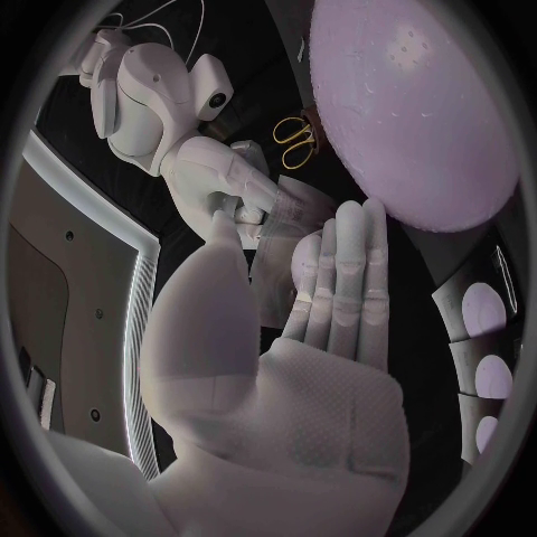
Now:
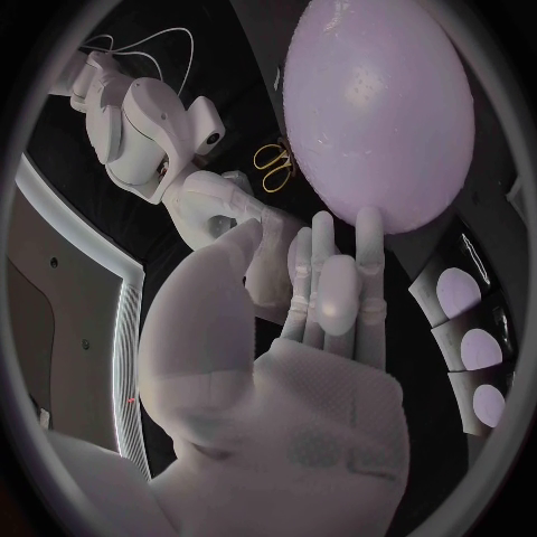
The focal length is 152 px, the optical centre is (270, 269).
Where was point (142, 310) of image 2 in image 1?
[156, 284]
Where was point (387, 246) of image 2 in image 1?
[414, 242]
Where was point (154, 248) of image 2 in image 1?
[171, 222]
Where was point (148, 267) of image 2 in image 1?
[164, 240]
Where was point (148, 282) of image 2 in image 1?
[163, 255]
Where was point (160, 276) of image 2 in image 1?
[175, 251]
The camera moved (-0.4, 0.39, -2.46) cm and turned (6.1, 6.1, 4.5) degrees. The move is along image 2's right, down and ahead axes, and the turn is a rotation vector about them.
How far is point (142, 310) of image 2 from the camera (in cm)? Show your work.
Match in image 1: (156, 284)
Lens distortion: too large to triangulate
Estimated depth ≈ 116.3 cm
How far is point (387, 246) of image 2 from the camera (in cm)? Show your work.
Match in image 1: (414, 242)
Lens distortion: too large to triangulate
Estimated depth ≈ 26.0 cm
